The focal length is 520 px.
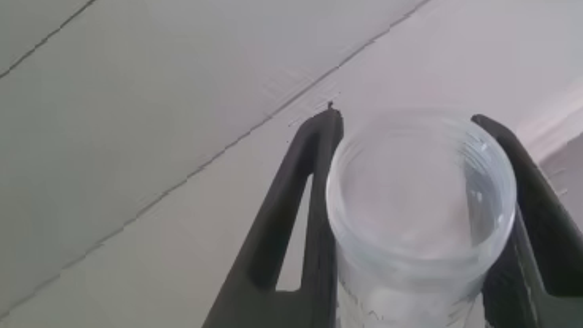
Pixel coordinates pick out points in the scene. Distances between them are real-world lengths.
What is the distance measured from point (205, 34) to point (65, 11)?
279mm

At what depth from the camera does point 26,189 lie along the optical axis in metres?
1.154

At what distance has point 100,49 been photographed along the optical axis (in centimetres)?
107.9

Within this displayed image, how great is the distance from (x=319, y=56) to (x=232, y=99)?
19.5cm

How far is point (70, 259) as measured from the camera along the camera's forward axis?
1165 millimetres

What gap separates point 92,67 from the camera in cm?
108.8

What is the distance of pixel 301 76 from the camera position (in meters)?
1.029

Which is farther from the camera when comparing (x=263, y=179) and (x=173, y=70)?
(x=173, y=70)

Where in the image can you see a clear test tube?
(415, 236)

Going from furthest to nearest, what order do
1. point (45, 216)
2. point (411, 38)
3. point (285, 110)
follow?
1. point (45, 216)
2. point (285, 110)
3. point (411, 38)

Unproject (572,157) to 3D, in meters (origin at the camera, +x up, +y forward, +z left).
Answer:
(0.011, 0.863, -0.503)

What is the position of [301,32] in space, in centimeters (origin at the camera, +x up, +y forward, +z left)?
(25.9, 101.5, -2.3)

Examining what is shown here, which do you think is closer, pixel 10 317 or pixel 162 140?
pixel 162 140

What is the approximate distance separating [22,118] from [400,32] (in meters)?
0.786

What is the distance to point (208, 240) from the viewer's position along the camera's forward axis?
97.1 cm

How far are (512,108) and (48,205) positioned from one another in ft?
3.113

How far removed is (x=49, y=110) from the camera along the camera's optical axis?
1116 millimetres

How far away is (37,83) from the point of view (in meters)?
1.110
